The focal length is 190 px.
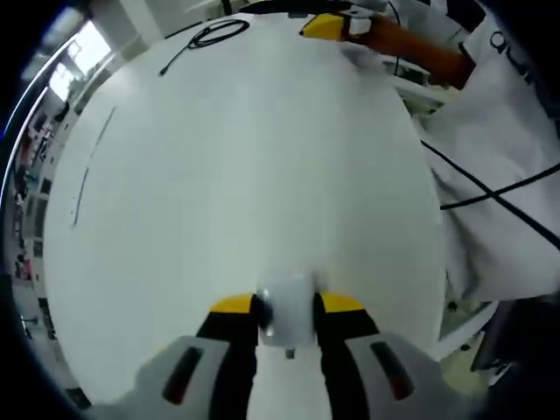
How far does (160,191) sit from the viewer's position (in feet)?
0.559

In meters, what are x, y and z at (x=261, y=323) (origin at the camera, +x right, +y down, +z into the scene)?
(-0.013, 0.066, 0.091)

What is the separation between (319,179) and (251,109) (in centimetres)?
11.4

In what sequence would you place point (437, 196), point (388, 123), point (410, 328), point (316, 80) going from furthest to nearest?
1. point (316, 80)
2. point (388, 123)
3. point (437, 196)
4. point (410, 328)

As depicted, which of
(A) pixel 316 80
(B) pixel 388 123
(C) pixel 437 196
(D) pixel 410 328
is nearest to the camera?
(D) pixel 410 328

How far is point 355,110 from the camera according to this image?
6.81 inches

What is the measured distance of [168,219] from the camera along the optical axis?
0.527ft

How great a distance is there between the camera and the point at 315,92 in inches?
7.27

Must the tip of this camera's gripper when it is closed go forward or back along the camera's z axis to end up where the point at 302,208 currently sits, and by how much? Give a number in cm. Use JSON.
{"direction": "forward", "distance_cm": 2.6}

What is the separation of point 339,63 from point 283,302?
30.0 cm

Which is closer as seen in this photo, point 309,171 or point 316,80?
point 309,171

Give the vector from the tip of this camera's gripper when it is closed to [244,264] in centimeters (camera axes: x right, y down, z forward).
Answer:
(-2.9, -0.5, 1.9)

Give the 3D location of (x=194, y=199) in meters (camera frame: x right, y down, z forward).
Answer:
(-0.086, -0.009, 0.163)

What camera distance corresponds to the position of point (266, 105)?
0.185m

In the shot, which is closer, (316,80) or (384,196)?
(384,196)

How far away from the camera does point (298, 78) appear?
0.638 ft

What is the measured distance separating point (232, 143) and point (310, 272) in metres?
0.142

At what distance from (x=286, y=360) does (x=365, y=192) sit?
16.3 centimetres

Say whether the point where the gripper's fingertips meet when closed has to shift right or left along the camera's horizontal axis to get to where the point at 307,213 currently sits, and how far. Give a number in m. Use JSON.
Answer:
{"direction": "right", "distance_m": 0.022}

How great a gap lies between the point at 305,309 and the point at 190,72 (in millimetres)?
380

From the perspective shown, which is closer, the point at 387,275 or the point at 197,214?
the point at 387,275

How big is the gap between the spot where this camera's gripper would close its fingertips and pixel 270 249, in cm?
2.8

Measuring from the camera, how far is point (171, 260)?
0.491 feet

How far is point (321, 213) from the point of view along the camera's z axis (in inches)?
5.82

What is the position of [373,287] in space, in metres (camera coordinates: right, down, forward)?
(0.073, 0.064, 0.127)

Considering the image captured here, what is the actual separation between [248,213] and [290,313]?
90mm

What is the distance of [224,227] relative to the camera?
0.153 m
